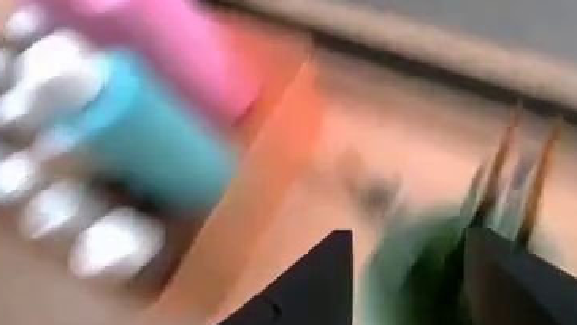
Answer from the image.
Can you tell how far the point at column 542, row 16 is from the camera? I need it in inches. 50.4 inches.
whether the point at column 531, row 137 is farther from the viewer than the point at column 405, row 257 Yes.
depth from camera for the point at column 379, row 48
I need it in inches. 14.5 inches.
